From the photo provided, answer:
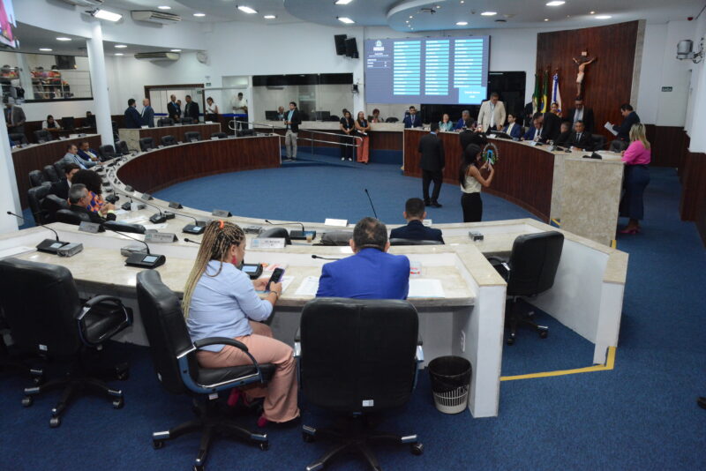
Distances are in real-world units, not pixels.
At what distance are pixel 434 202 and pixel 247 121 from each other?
367 inches

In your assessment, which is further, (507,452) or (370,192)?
(370,192)

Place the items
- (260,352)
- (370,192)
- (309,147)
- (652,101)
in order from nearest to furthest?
(260,352) → (370,192) → (652,101) → (309,147)

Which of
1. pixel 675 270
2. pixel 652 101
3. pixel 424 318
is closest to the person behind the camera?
pixel 424 318

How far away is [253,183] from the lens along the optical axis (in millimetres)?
11461

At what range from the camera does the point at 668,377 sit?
133 inches

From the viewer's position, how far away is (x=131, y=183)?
9.11m

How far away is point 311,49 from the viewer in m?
15.5

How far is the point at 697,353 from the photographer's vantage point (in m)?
3.71

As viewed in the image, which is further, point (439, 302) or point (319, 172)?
point (319, 172)

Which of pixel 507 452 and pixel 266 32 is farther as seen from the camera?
pixel 266 32

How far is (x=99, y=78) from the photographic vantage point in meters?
11.7

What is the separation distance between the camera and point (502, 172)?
9.46 m

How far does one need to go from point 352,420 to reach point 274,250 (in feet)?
4.03

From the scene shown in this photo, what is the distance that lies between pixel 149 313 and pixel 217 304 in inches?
12.2

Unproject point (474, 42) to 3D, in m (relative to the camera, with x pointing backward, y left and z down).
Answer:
(-12.67, -2.80, -4.44)

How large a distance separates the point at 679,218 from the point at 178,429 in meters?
7.32

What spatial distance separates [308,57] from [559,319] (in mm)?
13026

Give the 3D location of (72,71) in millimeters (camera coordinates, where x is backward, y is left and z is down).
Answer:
(-17391, 8859, -5204)

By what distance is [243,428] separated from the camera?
2768mm

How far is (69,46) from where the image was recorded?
14414 mm

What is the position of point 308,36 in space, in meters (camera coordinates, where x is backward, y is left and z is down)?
(-15.45, 1.25, -5.59)

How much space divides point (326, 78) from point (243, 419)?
1359 cm
